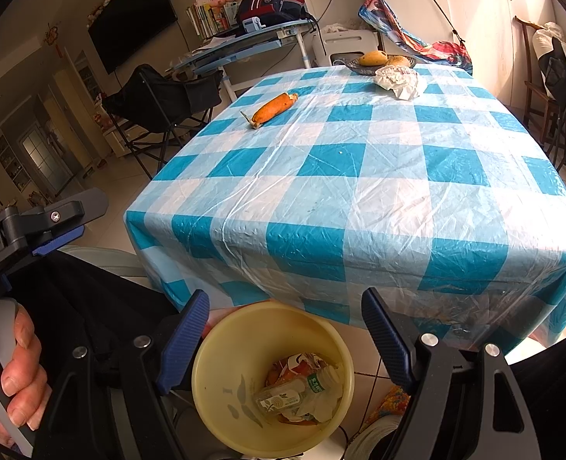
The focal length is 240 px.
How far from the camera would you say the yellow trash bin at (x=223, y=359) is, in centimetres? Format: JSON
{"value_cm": 33.0}
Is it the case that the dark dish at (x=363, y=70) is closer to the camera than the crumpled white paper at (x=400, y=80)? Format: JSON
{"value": false}
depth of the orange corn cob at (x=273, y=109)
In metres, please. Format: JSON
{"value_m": 0.304}
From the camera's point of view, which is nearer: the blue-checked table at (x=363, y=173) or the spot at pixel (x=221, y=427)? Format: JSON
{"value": "blue-checked table at (x=363, y=173)"}
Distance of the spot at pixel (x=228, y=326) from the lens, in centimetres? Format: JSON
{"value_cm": 32.1}
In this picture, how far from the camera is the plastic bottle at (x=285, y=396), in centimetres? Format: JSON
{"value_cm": 35.3}
